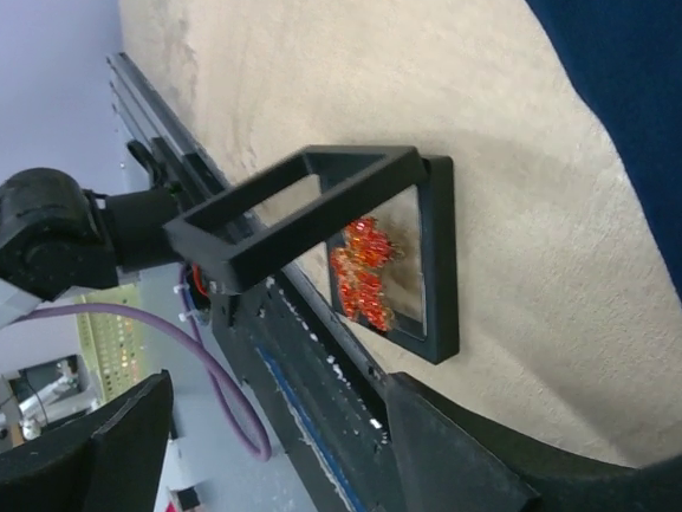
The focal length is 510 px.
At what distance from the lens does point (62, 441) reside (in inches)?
3.25

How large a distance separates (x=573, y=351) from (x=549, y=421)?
0.085 ft

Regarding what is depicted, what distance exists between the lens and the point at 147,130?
1.602 ft

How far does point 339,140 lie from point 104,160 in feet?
1.75

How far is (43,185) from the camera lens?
34.3 cm

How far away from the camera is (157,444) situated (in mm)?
121

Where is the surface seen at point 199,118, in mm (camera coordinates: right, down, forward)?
(-105, -101, 370)

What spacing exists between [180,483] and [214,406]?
15.42 inches

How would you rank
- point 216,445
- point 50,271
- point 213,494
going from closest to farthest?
point 50,271
point 216,445
point 213,494

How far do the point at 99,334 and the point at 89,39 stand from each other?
0.50 meters

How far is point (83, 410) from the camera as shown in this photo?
154.3 centimetres

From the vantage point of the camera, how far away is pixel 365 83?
193 mm

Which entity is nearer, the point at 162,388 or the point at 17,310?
the point at 162,388

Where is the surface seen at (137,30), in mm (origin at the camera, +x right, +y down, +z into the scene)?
(-196, -217, 472)

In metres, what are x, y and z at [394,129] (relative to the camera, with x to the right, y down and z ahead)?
(0.018, -0.045, 0.184)

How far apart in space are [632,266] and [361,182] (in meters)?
0.07

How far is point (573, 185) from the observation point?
13.1 cm

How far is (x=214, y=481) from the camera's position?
57.7cm

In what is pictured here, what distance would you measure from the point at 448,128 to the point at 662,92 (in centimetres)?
6.4

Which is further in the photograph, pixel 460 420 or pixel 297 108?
pixel 297 108

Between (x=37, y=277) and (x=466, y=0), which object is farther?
(x=37, y=277)

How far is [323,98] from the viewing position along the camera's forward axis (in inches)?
8.67

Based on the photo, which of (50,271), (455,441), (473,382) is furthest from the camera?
(50,271)
